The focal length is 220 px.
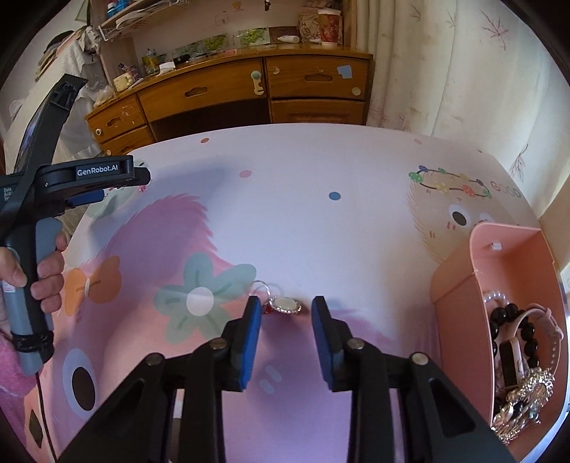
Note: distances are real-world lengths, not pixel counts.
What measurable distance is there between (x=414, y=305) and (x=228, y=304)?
0.407ft

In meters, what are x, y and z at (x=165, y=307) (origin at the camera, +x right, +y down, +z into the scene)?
(-0.087, 0.045, 0.135)

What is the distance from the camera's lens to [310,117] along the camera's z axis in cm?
66.9

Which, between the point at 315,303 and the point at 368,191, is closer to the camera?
the point at 315,303

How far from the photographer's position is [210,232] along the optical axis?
16.9 centimetres

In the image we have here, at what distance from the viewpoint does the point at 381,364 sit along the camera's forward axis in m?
0.062

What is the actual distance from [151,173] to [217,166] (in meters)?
0.099

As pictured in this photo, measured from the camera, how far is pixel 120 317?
13.0cm

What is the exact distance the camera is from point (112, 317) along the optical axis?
5.10 inches

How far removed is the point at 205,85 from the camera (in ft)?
1.807

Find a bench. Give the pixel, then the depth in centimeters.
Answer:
[320,160], 21.1 centimeters

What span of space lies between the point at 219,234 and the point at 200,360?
0.116 m

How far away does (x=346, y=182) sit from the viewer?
0.624ft

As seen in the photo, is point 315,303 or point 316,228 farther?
point 316,228

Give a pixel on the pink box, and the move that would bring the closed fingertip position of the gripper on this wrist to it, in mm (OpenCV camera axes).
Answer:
[460,303], offset (99, -3, -37)

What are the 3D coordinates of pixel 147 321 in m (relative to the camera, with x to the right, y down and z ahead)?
(-0.101, 0.056, 0.129)

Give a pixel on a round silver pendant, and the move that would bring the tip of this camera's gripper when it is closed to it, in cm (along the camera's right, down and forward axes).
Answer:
[285,305], offset (-0.1, -0.1, -0.1)

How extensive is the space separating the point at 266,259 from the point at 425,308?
117 millimetres

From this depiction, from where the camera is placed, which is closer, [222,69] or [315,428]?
[315,428]

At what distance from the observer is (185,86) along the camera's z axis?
0.541 metres
